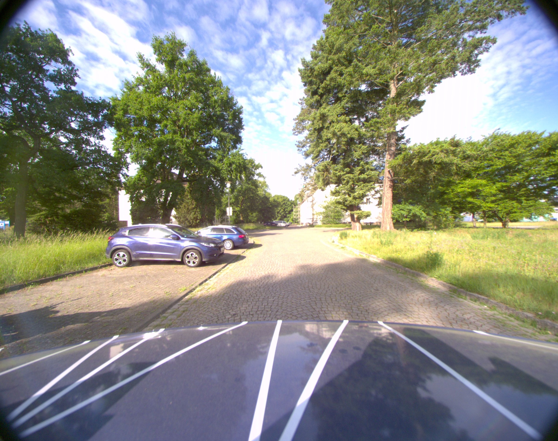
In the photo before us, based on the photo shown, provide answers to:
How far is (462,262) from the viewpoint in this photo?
5.71 m

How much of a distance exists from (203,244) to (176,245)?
3.06 ft

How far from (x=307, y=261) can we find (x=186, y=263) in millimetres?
4615

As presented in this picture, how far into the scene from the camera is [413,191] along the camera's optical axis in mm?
18944

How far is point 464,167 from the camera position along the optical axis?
14.0m

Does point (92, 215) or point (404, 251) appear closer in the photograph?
point (404, 251)

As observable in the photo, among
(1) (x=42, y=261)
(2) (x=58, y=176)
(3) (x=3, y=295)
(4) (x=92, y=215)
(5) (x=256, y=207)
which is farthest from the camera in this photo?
(5) (x=256, y=207)

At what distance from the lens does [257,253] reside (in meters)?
11.0

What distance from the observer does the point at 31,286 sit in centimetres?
520

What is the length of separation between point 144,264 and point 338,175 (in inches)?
625

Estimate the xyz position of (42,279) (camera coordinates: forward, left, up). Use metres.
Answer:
(5.57, 6.76, -1.62)

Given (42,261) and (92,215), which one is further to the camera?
(92,215)

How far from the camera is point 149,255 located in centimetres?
704

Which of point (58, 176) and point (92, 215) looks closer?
point (58, 176)

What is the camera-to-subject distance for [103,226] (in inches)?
968

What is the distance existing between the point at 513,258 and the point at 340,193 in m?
13.5

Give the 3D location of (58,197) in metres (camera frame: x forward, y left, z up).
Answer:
(21.93, 24.79, 2.75)

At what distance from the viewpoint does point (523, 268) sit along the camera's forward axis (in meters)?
5.50

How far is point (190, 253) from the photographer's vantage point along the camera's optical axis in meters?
7.39

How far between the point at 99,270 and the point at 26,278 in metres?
1.73

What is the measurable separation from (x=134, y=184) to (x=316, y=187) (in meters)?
25.3

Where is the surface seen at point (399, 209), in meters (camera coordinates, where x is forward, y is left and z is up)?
(18.07, -10.99, 1.24)

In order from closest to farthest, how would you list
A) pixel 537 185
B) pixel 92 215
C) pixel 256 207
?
1. pixel 537 185
2. pixel 92 215
3. pixel 256 207
